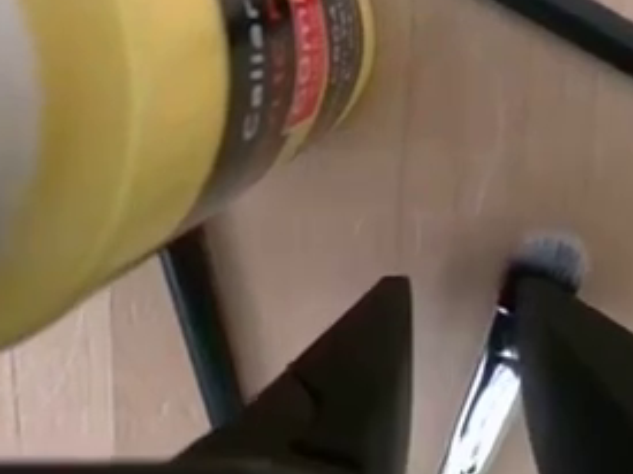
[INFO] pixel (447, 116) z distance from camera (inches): 4.2
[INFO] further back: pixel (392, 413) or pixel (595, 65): pixel (595, 65)
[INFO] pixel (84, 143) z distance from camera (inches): 1.5
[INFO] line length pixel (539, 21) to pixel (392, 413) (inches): 2.2
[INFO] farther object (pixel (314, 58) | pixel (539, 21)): pixel (539, 21)
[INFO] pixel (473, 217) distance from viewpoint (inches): 4.4
